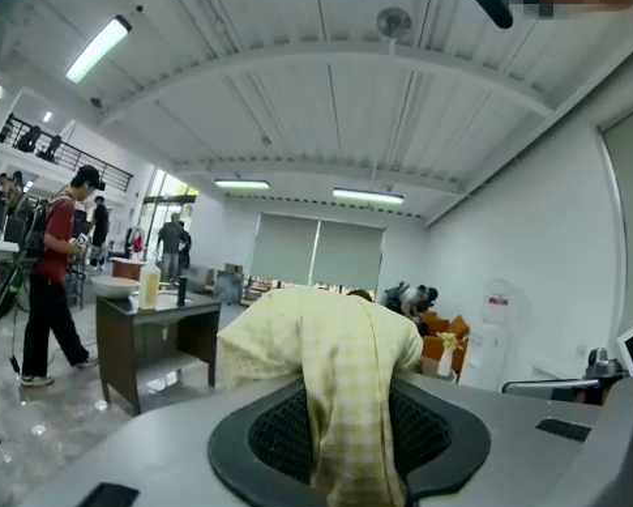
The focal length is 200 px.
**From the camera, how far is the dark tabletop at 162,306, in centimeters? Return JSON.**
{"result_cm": 99}

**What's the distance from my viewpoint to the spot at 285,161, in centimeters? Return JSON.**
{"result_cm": 318}

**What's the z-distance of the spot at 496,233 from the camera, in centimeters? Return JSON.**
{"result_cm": 183}

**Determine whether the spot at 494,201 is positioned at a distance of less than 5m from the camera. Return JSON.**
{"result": true}

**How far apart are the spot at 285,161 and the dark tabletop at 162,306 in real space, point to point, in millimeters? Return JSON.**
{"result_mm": 2865}

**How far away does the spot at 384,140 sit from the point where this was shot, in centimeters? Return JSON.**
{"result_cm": 224}

